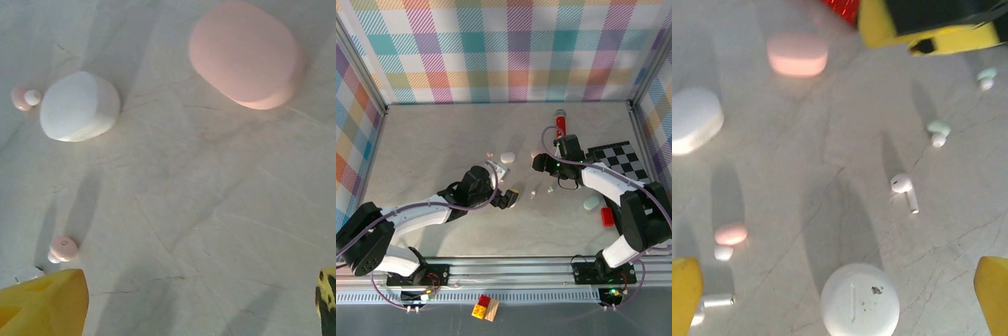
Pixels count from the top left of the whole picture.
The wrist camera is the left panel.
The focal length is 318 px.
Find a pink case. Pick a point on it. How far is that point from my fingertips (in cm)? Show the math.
Where the fingertips would meet: pixel (201, 285), depth: about 9.3 cm
Pink case: pixel (247, 54), depth: about 14.6 cm
Forward = object depth - fingertip depth = 14.6 - 9.3 = 5.3 cm
Right of the fingertips: about 2.2 cm
Down from the fingertips: about -8.6 cm
Distance = sqrt(forward^2 + right^2 + down^2) = sqrt(5.3^2 + 2.2^2 + (-8.6)^2) = 10.3 cm
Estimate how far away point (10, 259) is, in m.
0.278
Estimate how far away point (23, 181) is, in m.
0.272
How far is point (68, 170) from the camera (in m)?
0.242
